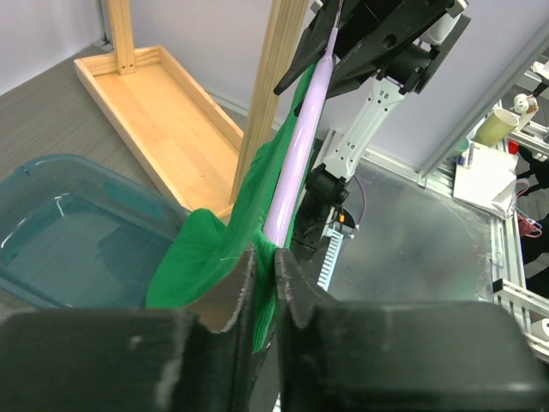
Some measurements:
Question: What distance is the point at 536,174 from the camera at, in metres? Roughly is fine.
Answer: 1.22

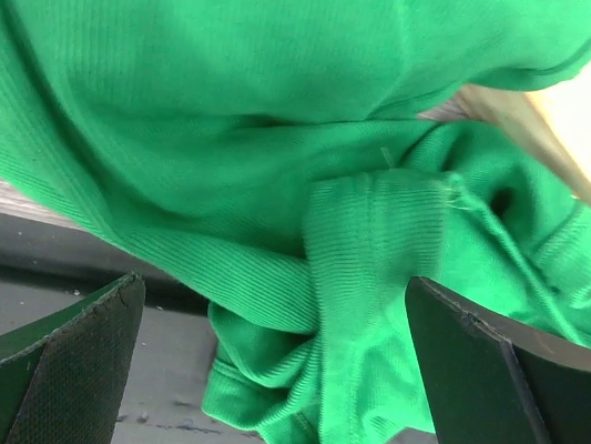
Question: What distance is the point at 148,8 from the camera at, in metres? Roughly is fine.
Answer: 0.10

